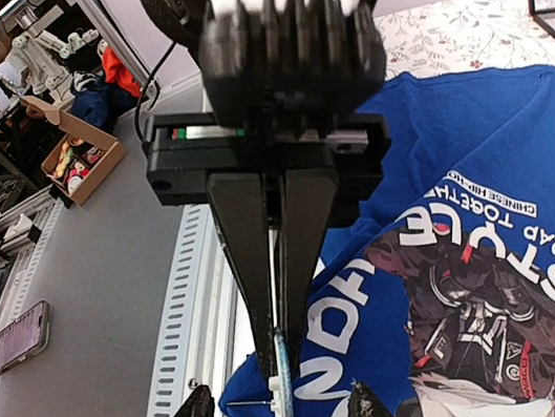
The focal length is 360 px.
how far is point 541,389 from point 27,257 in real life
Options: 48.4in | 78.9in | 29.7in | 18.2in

29.7in

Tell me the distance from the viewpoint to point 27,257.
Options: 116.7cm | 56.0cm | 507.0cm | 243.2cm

56.0cm

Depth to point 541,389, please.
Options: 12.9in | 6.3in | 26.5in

6.3in

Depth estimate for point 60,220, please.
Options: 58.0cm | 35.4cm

58.0cm

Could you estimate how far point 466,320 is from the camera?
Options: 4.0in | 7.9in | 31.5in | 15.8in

7.9in

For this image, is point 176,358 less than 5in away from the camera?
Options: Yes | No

No

